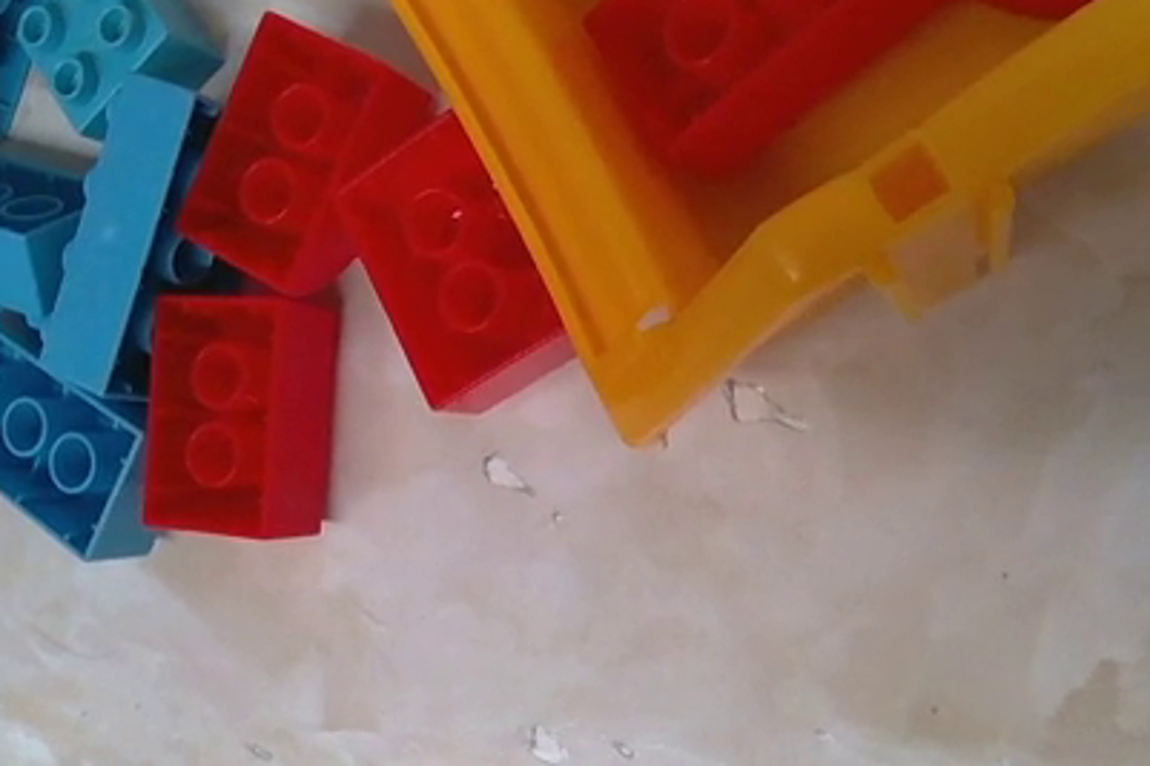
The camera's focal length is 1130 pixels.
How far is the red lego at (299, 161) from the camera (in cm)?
21.8
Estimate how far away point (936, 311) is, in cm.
19.6
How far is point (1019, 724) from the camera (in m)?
0.190
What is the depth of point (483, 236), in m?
0.206
